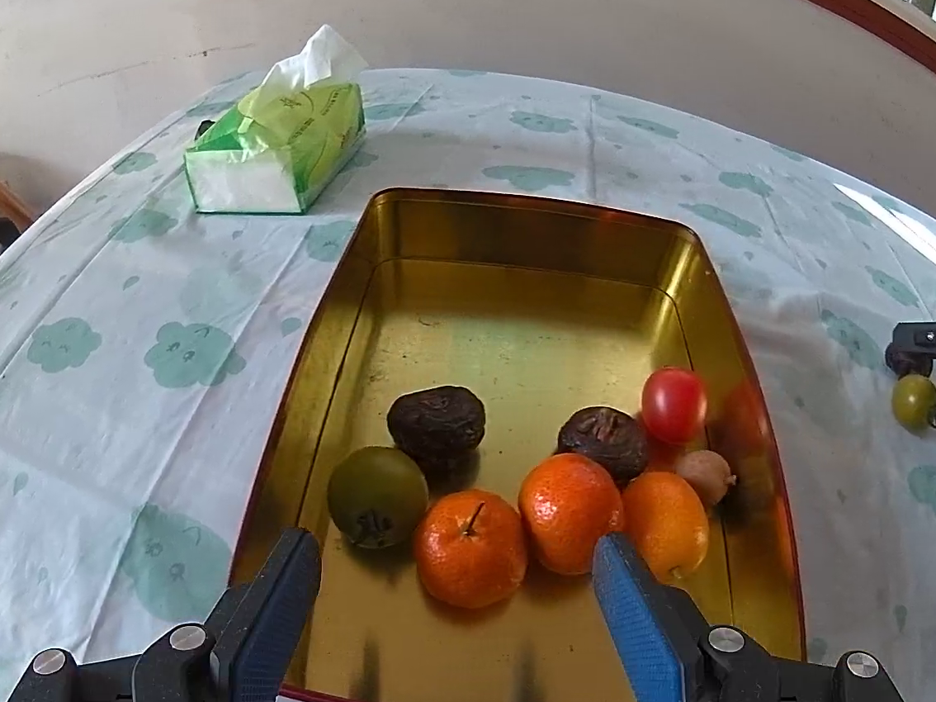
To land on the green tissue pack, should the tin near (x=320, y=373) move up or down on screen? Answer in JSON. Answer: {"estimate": "up"}
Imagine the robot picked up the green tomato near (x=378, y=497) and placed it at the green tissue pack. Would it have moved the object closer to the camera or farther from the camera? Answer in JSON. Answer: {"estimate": "farther"}
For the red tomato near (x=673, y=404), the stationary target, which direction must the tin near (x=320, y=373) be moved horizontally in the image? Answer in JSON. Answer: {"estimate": "right"}
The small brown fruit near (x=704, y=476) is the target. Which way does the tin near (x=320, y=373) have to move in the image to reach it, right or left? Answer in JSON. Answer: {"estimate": "right"}
